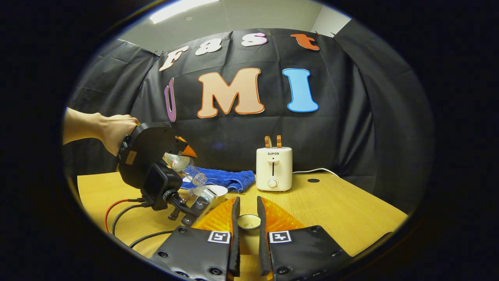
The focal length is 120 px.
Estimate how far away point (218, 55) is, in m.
0.65
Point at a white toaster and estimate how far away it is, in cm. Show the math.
Location: (274, 158)
Edges: (255, 169), (292, 169)
Span in pixels = 292 - 255 = 37 px
True span ≈ 12.8 cm
Distance from the camera = focal length * true span / span in pixels = 120 * 12.8 / 37 = 41.5 cm
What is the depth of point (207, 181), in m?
0.45
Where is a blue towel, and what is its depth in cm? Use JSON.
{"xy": [238, 180], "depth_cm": 43.3}
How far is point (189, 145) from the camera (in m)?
0.73
